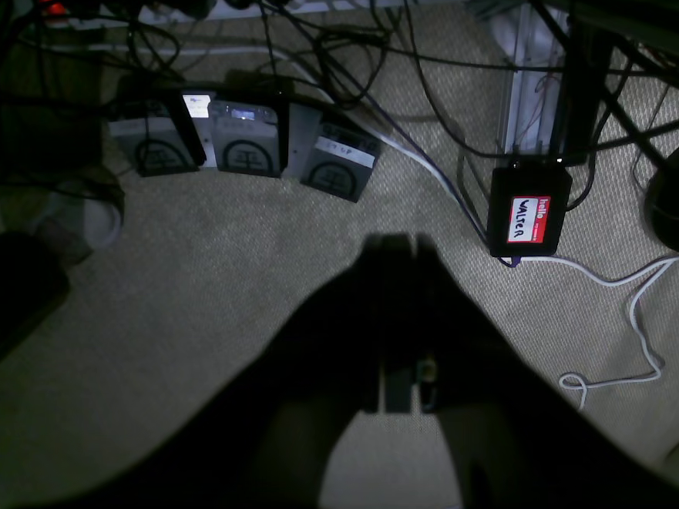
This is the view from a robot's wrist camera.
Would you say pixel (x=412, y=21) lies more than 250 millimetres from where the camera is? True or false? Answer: true
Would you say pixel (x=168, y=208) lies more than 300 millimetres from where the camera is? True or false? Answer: true
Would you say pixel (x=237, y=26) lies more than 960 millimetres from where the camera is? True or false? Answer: false
